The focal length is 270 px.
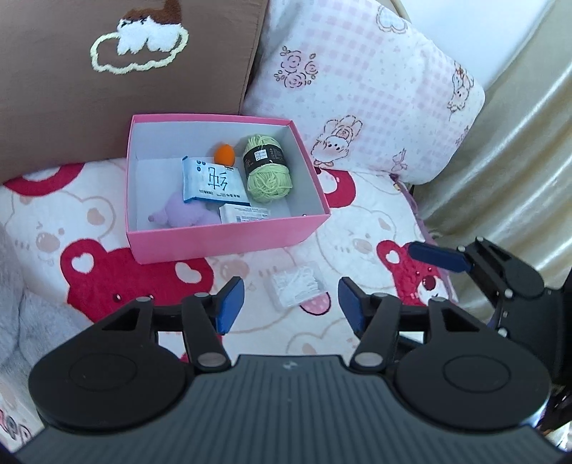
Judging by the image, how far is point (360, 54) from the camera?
401 mm

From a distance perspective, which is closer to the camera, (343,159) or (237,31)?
(237,31)

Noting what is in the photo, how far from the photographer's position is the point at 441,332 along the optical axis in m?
0.066

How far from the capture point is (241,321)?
14.72 inches

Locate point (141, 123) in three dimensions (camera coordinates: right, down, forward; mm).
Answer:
(-233, -156, 358)

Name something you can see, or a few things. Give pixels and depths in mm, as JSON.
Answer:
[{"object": "small white packet", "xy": [297, 288], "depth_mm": 409}, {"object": "brown pillow", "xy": [125, 79], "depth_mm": 299}, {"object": "pink box", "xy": [229, 243], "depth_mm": 378}]

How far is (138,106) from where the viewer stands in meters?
0.340

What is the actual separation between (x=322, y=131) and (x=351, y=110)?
0.252 feet

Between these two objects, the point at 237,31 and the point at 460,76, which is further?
the point at 460,76

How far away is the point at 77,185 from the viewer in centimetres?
35.3

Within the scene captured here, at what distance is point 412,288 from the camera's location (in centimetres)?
52.0

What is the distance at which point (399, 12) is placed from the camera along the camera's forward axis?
39.8cm

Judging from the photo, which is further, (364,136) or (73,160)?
(364,136)

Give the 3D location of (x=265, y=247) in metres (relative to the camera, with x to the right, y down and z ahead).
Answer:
(-0.037, 0.042, 0.438)

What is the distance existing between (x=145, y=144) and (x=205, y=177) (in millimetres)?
130

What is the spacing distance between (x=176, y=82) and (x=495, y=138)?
911 mm

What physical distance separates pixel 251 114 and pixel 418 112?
0.384 m

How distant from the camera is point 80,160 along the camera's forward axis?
0.362 m
